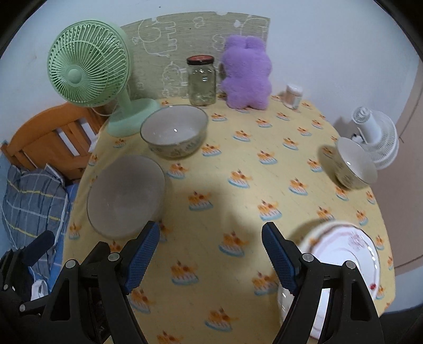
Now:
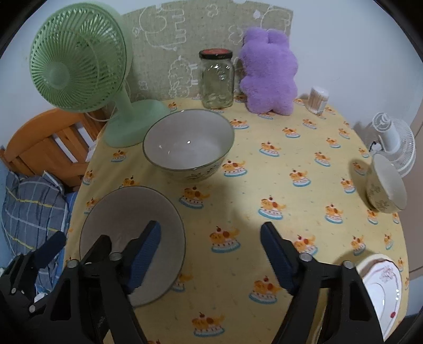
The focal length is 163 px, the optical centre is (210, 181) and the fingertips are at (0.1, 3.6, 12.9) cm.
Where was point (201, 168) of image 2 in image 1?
[181, 144]
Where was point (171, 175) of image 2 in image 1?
[160, 151]
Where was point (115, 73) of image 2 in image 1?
[120, 75]
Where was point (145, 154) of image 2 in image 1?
[142, 137]
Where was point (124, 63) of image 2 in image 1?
[127, 67]
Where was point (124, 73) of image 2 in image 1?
[127, 75]
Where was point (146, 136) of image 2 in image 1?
[142, 125]
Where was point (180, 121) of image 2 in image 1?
[170, 114]
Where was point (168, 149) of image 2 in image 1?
[160, 134]
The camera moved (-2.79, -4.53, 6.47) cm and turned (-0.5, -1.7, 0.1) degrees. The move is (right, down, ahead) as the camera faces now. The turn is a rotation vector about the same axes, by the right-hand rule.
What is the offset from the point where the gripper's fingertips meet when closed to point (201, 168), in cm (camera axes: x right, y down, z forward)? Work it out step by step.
Match in image 1: (181, 144)
Lens distortion: too large to triangulate
Depth by eye ≈ 18.1 cm
Right of the camera = (x - centre x) * depth / focal length = (201 - 210) * 18.1 / 163 = -1.0 cm
Down from the camera = (y - centre y) * depth / focal length = (168 - 181) * 18.1 / 163 = -1.4 cm
From the fingertips = (right, down, depth) - fingertips = (-1.0, -1.4, 18.1) - (0.1, 3.6, 12.9) = (-1.1, -5.0, 5.2) cm
Between the fingers? no
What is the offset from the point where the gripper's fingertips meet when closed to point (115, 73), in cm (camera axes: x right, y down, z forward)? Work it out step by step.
Match in image 1: (120, 75)
Lens distortion: too large to triangulate
Depth by eye ≈ 16.5 cm
Right of the camera ≈ -13.6 cm
Down from the camera ≈ -15.4 cm
From the fingertips = (right, down, depth) - fingertips = (-13.6, -15.4, 16.5) - (0.1, 3.6, 12.9) = (-13.7, -19.0, 3.6) cm
Between the fingers? no
